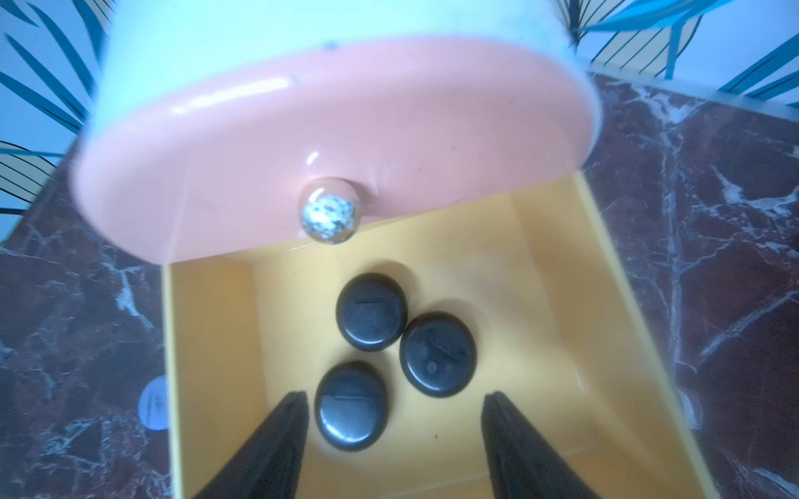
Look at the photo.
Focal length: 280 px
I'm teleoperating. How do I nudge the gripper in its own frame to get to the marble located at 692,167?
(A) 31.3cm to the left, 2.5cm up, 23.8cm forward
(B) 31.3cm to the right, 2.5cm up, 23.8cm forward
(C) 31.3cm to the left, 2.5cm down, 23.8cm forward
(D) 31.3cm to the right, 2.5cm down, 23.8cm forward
B

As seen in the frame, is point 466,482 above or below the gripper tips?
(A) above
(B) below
B

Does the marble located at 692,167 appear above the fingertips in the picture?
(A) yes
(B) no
A

